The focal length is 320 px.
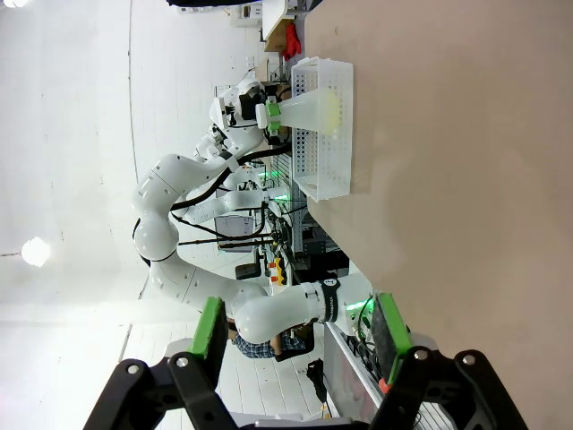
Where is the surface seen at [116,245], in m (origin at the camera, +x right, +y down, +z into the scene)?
(-2.530, 0.360, 4.293)

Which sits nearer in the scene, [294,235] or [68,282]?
[294,235]

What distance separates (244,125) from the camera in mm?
764

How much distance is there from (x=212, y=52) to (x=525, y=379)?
449.9 cm

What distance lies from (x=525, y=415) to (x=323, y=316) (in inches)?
26.26

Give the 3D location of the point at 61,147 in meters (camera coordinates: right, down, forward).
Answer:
(-3.259, -1.049, 3.744)

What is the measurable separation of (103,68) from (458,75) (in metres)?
4.68

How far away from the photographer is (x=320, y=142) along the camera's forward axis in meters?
0.62

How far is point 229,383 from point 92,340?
1.92 meters

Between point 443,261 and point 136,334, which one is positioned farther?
point 136,334

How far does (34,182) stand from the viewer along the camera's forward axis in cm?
377.1

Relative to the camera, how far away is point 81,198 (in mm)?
4008

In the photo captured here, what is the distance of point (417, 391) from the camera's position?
0.262 feet

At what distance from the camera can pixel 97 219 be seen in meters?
4.14

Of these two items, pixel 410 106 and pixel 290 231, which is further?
pixel 290 231

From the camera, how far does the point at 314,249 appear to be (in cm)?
211.9

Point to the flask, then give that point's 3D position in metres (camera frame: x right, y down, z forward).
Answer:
(309, 109), at (0.043, -0.229, 0.641)

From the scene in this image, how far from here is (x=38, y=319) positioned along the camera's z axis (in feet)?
11.63
